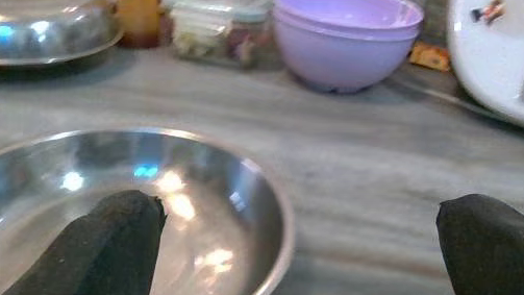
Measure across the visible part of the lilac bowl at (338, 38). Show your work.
Physical size: about 12.6 cm
Edge pixels: (273, 27), (410, 50)
Size in the image = sqrt((410 - 273)^2 + (50 - 27)^2) = 139 px
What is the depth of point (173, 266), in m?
0.186
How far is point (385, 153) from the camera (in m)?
0.308
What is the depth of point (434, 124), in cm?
35.9
